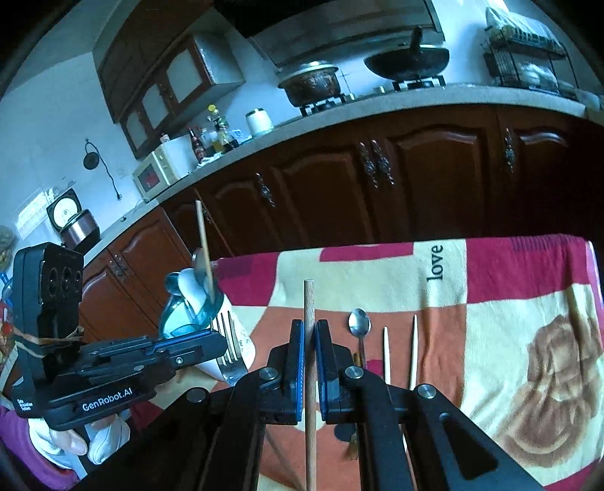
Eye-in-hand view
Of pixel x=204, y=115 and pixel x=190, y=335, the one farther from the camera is pixel x=204, y=115.
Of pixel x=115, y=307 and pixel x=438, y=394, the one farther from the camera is pixel x=115, y=307.
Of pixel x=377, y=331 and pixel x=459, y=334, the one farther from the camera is pixel x=377, y=331.
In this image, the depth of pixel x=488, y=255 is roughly 25.7 cm.
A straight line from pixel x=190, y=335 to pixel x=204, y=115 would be 169.0 cm long.
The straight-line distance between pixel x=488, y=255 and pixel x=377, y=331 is 20.0 cm.
